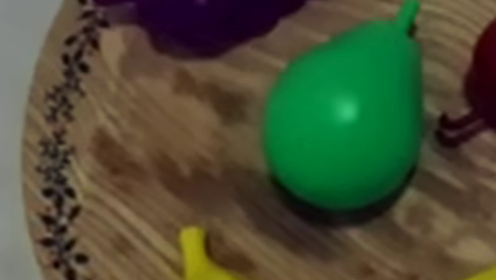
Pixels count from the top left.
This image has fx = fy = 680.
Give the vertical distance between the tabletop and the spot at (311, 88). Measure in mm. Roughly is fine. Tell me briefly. It's 63 mm up.
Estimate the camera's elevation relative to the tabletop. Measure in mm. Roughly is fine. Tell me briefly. The camera is at 302 mm.
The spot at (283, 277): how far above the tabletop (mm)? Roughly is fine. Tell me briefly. Its height is 0 mm.
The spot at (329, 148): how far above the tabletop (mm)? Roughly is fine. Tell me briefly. Its height is 59 mm.
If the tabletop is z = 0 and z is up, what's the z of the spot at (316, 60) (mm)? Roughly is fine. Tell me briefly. It's 60 mm up.
